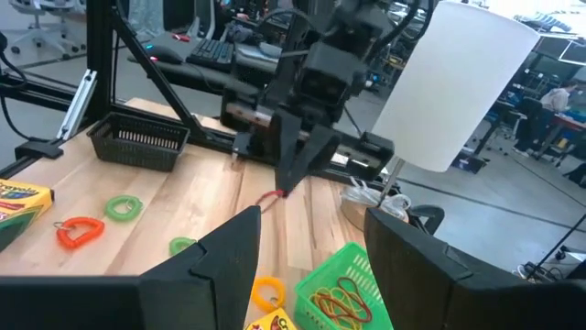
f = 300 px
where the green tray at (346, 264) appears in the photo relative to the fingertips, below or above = below
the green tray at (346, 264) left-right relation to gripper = right
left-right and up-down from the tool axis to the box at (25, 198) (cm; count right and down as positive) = [-35.5, +11.6]
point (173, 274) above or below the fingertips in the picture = below
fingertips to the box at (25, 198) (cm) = 44.8
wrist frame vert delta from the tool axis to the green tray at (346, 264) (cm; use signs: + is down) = +24.7
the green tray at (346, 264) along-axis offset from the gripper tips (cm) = 28.2
